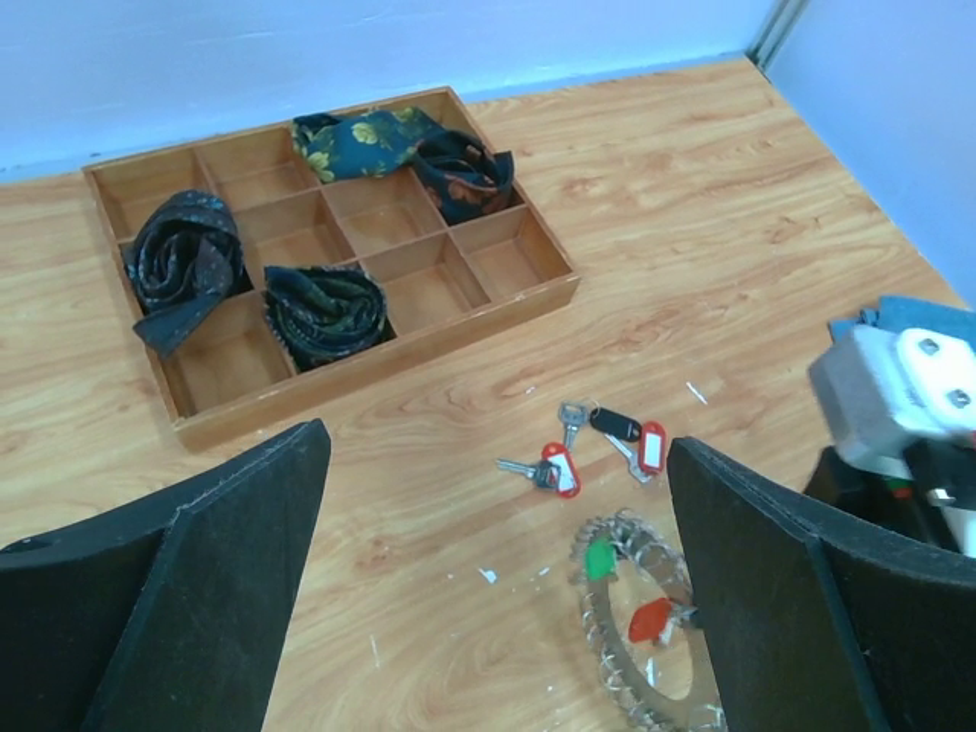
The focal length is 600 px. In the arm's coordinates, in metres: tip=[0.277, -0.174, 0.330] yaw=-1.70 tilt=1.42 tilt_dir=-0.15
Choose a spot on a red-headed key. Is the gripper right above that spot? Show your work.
Red-headed key: at (557, 453)
Spot straight below the gripper: (424, 627)
Offset right in the picture ≈ 0.098 m
Offset up in the picture ≈ 0.138 m
Picture right, in the arm's axes = (cos(yaw), sin(yaw)) = (cos(-1.70), sin(-1.70)) = (-0.129, -0.992)
Picture up, in the arm's axes = (-sin(yaw), cos(yaw)) = (0.992, -0.129)
Move = offset right × picture right + offset up × picture up = 0.098 × (-0.129, -0.992) + 0.138 × (0.992, -0.129) = (0.124, -0.115) m
New position = tip + move = (0.277, -0.174) + (0.124, -0.115) = (0.401, -0.289) m
Distance to move = √(0.124² + (-0.115)²) = 0.169 m
Lined up (within 0.02 m)? 0.169 ≥ 0.02, so no
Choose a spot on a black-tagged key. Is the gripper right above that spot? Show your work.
Black-tagged key: at (604, 420)
Spot straight below the gripper: (424, 627)
Offset right in the picture ≈ 0.139 m
Offset up in the picture ≈ 0.170 m
Picture right, in the arm's axes = (cos(yaw), sin(yaw)) = (cos(-1.70), sin(-1.70)) = (-0.129, -0.992)
Picture up, in the arm's axes = (-sin(yaw), cos(yaw)) = (0.992, -0.129)
Move = offset right × picture right + offset up × picture up = 0.139 × (-0.129, -0.992) + 0.170 × (0.992, -0.129) = (0.151, -0.160) m
New position = tip + move = (0.277, -0.174) + (0.151, -0.160) = (0.428, -0.334) m
Distance to move = √(0.151² + (-0.160)²) = 0.220 m
Lined up (within 0.02 m)? 0.220 ≥ 0.02, so no
